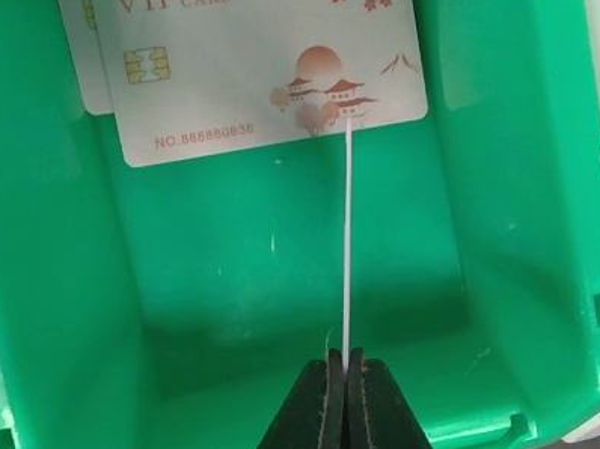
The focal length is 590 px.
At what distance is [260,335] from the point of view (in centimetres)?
18.6

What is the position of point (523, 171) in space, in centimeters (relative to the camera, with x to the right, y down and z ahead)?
(4.7, -1.1, 11.9)

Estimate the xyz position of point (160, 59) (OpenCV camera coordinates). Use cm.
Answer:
(-3.8, -4.5, 16.1)

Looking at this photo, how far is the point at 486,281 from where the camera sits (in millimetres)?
165

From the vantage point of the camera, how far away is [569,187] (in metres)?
0.104

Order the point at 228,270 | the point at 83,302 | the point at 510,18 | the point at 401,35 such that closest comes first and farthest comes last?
the point at 510,18, the point at 83,302, the point at 401,35, the point at 228,270

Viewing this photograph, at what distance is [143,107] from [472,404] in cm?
11.8

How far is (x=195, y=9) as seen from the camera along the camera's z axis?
15.9cm

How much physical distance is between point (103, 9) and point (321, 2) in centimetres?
5.9

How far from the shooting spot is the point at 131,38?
160mm

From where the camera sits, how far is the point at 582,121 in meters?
0.101

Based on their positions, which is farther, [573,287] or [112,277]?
[112,277]

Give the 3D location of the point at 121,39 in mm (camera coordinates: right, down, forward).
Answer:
(-48, -50, 160)

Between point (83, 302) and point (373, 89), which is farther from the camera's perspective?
point (373, 89)

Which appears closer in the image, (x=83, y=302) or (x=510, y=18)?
(x=510, y=18)

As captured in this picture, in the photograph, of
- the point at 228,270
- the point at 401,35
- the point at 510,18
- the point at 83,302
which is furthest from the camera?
the point at 228,270

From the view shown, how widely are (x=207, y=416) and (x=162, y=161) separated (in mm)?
73

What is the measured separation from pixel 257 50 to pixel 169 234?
0.060 meters

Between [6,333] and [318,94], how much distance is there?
97 millimetres

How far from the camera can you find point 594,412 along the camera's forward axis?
0.404 ft

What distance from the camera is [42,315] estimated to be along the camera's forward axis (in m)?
0.119

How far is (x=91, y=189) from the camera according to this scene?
0.160 meters

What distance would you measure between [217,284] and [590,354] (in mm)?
108
